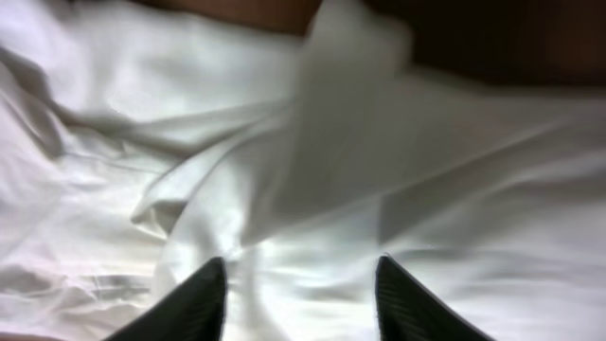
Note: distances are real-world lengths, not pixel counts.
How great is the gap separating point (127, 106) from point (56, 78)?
3.0 cm

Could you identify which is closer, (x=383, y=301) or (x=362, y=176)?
(x=383, y=301)

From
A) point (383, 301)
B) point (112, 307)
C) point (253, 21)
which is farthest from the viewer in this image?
point (112, 307)

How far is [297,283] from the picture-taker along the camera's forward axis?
0.160 metres

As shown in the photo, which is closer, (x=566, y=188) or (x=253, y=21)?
(x=253, y=21)

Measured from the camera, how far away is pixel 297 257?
0.155m

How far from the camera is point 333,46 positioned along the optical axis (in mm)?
120

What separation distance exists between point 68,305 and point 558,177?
25.6 centimetres

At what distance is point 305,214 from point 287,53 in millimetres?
72

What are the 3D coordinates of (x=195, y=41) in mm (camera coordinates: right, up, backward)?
(-41, 50, -120)

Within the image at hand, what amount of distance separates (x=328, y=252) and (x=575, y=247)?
0.121 meters

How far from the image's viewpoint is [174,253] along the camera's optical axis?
0.503ft

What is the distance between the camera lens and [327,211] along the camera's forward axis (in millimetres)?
146

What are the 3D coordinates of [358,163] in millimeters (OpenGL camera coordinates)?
(26, 3, -139)

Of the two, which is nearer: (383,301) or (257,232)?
(383,301)

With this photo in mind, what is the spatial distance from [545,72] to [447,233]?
0.079m

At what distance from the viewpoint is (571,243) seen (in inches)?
5.84

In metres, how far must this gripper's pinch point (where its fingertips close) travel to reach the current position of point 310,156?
0.059

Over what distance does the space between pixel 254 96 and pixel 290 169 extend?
0.117 ft

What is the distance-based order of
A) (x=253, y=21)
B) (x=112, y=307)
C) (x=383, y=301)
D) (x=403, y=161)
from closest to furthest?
(x=383, y=301), (x=253, y=21), (x=403, y=161), (x=112, y=307)

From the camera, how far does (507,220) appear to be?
145 millimetres

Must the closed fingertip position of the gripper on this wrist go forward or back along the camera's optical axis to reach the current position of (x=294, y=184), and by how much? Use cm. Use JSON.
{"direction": "forward", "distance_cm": 4.7}

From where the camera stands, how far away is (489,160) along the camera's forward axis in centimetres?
13.7

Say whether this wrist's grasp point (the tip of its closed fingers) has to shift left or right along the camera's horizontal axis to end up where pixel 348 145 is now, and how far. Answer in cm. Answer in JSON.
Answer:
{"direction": "right", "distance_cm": 2.2}

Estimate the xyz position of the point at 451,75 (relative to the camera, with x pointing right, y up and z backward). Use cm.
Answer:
(6.1, 3.8, -12.3)

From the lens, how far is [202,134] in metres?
0.135

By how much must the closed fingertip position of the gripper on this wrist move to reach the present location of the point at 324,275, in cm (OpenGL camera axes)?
(1.3, -2.0, -6.3)
